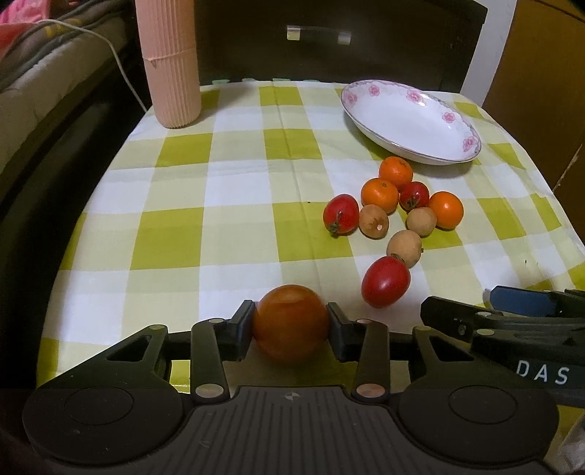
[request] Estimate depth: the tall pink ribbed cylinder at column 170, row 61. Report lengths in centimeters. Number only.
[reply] 20.7
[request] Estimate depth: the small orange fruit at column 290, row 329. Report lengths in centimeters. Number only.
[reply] 12.5
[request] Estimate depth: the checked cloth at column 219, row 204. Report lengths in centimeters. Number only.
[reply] 21.9
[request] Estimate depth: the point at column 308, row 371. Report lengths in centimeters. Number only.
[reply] 15.2
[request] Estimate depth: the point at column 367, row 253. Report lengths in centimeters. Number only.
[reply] 20.5
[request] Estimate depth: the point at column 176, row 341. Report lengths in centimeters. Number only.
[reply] 9.5
